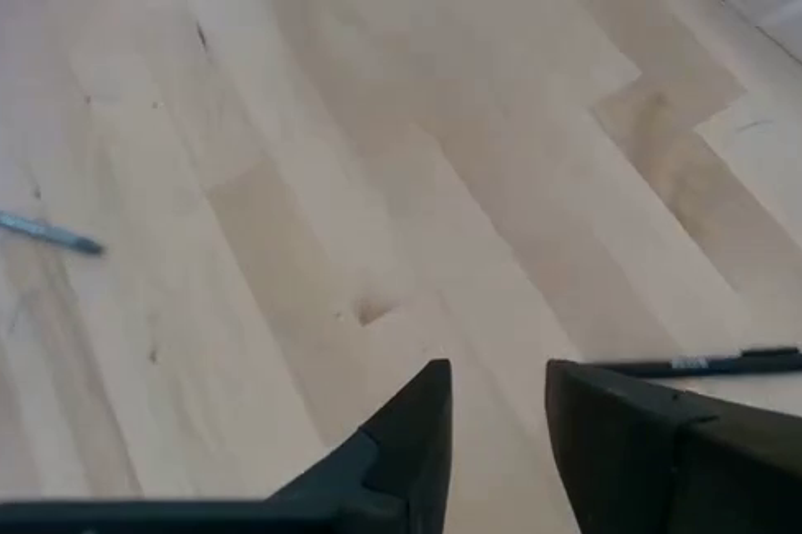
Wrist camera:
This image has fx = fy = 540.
The black pen near <781, 360> lies ahead of the gripper tips, along the gripper axis, by 0.152m.
Aligning the TCP with the black pen near <781, 360> requires a shift to the right.
